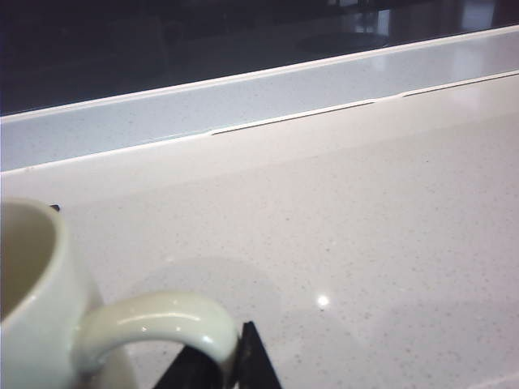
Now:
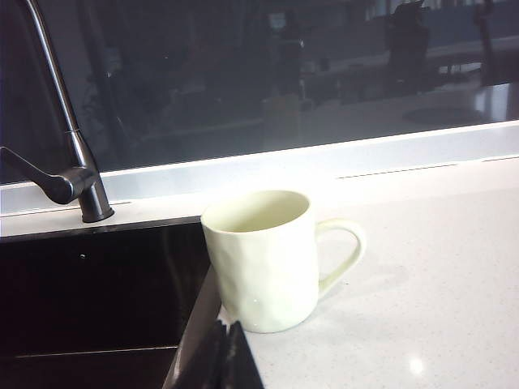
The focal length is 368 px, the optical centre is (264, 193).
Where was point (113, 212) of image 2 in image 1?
out of view
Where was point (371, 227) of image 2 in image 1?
[266, 221]
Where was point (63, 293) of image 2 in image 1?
out of view
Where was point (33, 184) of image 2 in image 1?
out of view
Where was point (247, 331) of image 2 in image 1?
out of view
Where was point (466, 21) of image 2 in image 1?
out of view
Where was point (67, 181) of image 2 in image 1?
out of view
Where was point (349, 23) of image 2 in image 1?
out of view
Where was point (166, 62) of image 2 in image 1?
out of view
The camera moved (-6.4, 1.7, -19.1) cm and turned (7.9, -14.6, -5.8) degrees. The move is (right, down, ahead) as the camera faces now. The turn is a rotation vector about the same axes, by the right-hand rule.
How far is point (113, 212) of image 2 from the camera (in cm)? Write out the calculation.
Same point in image 1: out of view, so can't triangulate
Depth ≈ 60.4 cm
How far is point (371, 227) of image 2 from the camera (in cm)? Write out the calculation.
Same point in image 1: (266, 221)
Lens distortion: small
Without the rotation = (266, 221) rotated by (-7.9, 14.6, 5.8) degrees = (357, 280)
Parallax in y = 280 - 227 = 53 px
Pixels from centre = 280 - 193 = 87 px
Depth = (focal length × move down - pixels from centre × move ahead) / parallax = (368 × 1.7 - 87 × (-19.1)) / 53 = (625.6 - (-1661.7)) / 53 = 2287.3 / 53 = 43.2 cm
